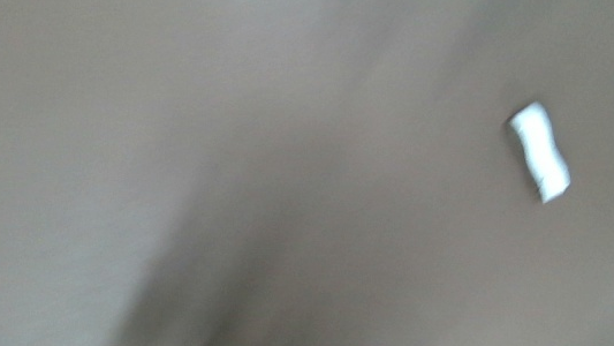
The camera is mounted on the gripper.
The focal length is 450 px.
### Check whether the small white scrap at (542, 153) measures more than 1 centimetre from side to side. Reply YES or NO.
YES

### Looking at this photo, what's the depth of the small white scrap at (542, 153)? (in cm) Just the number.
32.7

